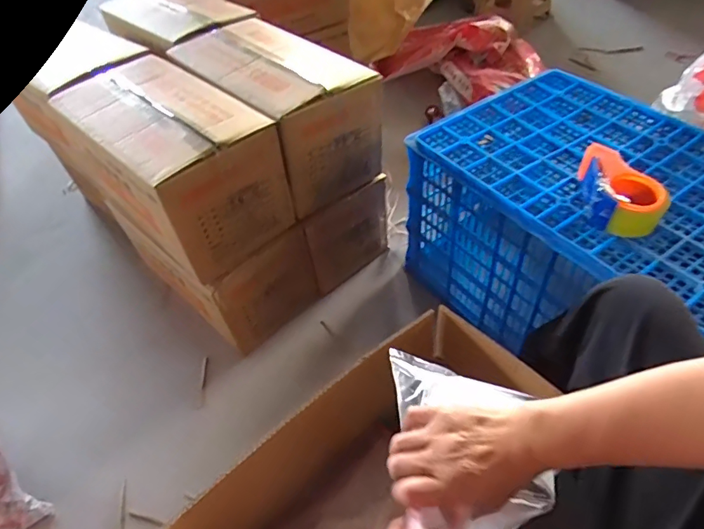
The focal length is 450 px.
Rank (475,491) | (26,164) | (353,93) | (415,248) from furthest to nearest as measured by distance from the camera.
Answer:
(26,164) > (415,248) > (353,93) > (475,491)

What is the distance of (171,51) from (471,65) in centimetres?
108.4

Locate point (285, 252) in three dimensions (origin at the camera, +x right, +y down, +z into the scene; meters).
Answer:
(-0.149, -0.026, 1.020)

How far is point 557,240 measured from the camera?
725mm

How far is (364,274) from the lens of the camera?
1230 mm

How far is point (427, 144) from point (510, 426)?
2.184 ft

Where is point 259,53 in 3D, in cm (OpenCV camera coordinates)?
(-20.4, -46.5, 100.2)

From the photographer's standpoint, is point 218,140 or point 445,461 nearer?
point 445,461

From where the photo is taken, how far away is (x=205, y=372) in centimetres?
107.3

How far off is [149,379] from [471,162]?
88.8cm

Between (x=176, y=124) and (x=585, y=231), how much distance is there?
0.720m

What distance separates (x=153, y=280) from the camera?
1.313 m

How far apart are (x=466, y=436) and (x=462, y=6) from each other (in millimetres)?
2401

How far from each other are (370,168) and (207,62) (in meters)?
0.428

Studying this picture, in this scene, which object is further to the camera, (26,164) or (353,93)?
(26,164)

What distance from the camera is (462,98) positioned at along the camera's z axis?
5.522 feet

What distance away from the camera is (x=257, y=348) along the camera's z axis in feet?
3.571

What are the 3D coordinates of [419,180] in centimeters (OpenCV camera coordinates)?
(14.6, -18.2, 98.7)

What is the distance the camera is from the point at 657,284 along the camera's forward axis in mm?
531

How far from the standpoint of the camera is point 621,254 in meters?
0.692

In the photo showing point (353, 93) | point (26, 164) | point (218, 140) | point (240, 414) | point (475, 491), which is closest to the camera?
point (475, 491)

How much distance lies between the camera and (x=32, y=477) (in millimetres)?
922

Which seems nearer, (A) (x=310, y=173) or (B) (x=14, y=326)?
(A) (x=310, y=173)
